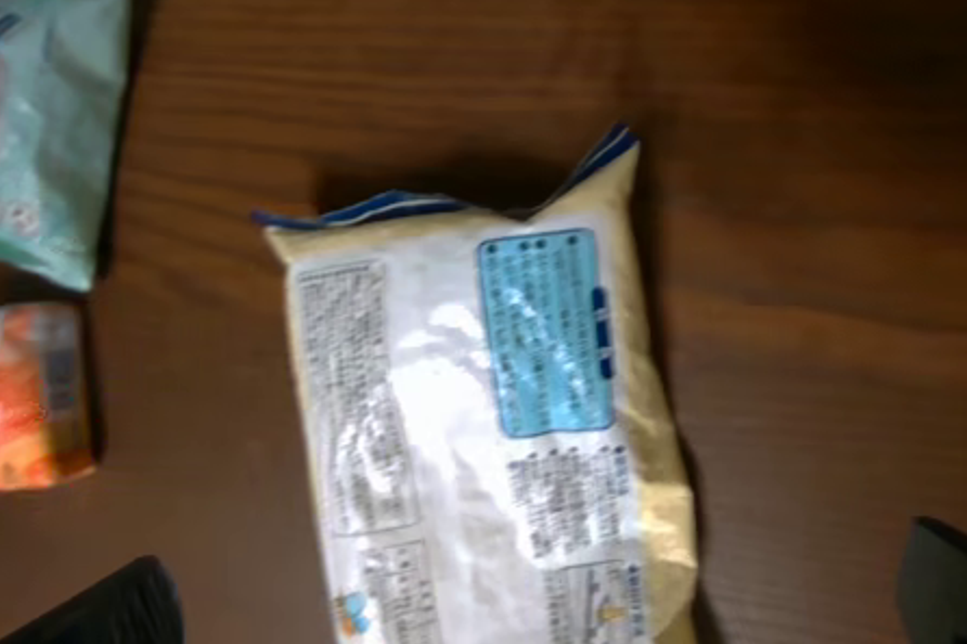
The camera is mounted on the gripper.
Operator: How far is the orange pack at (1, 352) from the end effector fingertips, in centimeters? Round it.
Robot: 27 centimeters
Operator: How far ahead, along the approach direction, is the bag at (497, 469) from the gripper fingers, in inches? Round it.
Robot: 4 inches
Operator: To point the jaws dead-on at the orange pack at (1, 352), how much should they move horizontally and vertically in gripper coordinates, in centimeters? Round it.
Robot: left: 20 centimeters, then down: 4 centimeters
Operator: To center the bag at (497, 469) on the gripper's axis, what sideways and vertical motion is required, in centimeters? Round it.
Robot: left: 1 centimeter, then down: 5 centimeters
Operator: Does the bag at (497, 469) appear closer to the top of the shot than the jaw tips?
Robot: yes
